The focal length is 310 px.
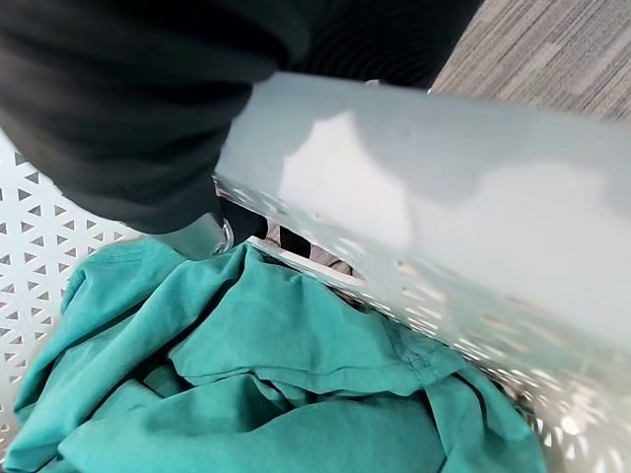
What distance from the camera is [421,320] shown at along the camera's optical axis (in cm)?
9.6

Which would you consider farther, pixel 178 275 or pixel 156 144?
pixel 178 275

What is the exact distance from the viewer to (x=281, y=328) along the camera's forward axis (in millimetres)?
128

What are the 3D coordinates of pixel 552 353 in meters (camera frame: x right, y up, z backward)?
(0.050, -0.020, -0.062)

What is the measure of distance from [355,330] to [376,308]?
1.2 cm

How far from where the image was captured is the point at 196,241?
106 mm

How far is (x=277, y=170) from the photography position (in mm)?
68

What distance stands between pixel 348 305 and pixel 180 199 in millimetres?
72

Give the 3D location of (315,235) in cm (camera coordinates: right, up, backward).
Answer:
(0.4, 0.4, -7.6)

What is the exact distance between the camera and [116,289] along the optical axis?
16.0cm

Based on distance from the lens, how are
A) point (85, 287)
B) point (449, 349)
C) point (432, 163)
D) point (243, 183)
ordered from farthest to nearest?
point (85, 287)
point (449, 349)
point (243, 183)
point (432, 163)

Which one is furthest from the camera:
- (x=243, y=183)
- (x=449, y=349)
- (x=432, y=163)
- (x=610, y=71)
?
(x=610, y=71)

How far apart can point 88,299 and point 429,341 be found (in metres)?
0.16

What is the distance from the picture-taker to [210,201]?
0.09 meters

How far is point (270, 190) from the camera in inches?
2.86

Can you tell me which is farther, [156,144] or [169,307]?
[169,307]

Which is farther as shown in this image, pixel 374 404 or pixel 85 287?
pixel 85 287

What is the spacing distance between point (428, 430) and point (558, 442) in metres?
0.04

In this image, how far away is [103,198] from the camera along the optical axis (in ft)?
0.26

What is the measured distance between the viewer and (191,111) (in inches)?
2.21

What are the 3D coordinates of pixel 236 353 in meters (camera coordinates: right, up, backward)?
(-0.026, -0.042, -0.126)

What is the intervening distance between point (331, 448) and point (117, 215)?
3.85 inches

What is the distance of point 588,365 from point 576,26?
1012 mm
